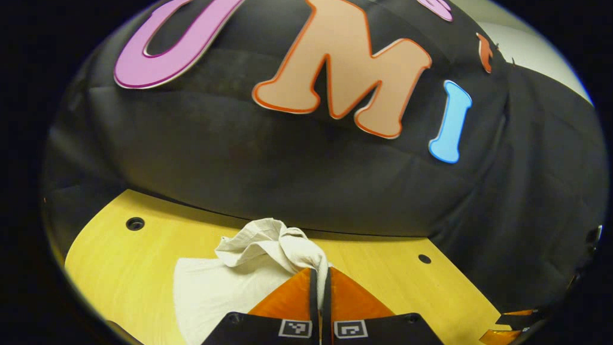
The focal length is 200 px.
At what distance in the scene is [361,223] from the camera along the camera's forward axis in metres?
0.46

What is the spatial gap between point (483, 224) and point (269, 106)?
784mm

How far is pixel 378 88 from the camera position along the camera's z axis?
31.0cm

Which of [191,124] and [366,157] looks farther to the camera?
[366,157]

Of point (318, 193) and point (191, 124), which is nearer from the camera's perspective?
point (191, 124)

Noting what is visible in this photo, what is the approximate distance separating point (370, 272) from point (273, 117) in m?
0.42

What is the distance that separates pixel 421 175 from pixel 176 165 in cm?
56.4

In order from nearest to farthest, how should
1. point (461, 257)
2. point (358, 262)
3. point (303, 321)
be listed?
point (303, 321)
point (358, 262)
point (461, 257)

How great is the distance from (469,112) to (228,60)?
59.7 centimetres

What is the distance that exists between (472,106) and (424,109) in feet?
0.73

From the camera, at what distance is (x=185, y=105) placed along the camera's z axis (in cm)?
26.3

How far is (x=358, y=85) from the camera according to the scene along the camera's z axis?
0.989 feet

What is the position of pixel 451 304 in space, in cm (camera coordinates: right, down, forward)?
(35.3, 36.8, 25.8)

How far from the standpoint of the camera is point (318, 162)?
0.37m

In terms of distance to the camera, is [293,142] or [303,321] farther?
[293,142]

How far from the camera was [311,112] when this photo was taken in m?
0.32

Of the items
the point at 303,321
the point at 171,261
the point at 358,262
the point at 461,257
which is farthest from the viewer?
the point at 461,257

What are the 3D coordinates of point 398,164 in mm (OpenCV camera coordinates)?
(208, -24, 401)

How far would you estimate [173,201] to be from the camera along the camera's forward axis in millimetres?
422

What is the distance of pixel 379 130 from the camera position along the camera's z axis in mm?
355

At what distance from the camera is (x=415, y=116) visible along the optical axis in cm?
35.3

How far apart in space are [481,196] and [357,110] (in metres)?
0.60

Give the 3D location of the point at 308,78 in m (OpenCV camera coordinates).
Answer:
(0.000, -0.177, 0.282)
